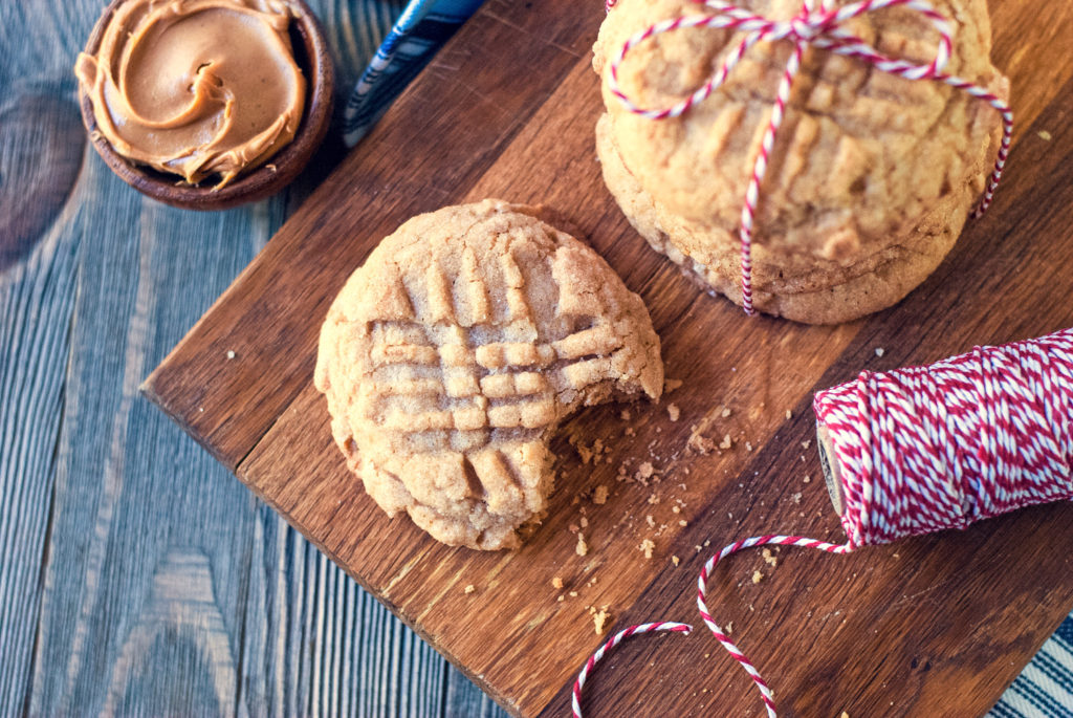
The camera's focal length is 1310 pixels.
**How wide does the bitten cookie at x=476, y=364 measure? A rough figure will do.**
roughly 7 cm

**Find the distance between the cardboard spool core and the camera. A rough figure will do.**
roughly 29 cm

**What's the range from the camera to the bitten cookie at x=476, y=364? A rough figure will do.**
roughly 30 cm

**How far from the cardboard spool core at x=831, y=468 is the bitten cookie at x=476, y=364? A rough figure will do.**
roughly 8 cm

